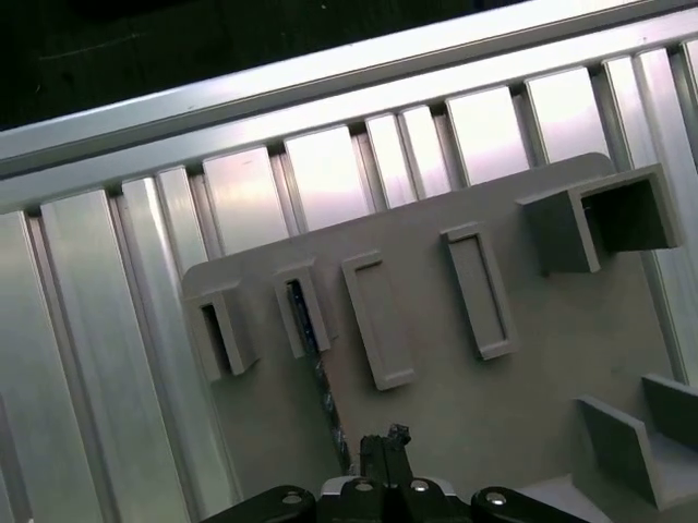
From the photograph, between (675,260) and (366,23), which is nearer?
(675,260)

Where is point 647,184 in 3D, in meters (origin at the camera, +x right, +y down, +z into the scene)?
(0.115, -0.032, 0.164)

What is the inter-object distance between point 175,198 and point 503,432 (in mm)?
187

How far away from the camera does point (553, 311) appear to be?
0.198 meters

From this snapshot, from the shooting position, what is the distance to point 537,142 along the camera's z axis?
206 millimetres

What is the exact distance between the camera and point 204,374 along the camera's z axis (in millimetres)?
201

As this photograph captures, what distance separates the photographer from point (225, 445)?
20.0 centimetres

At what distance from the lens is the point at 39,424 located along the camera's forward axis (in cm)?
20.0

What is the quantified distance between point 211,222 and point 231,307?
4.7 centimetres

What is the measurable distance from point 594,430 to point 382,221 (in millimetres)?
133

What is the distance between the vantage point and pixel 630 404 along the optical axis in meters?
0.199

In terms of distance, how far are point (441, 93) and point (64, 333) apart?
210 mm

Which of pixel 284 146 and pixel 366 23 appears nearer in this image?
pixel 284 146

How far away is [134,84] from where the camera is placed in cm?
97.8

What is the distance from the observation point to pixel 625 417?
16.8 centimetres

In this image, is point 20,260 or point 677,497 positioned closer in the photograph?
point 677,497

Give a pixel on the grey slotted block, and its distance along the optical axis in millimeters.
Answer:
(513, 415), 198 millimeters

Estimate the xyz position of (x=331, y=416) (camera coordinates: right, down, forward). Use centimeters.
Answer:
(-0.7, 6.4, 18.3)
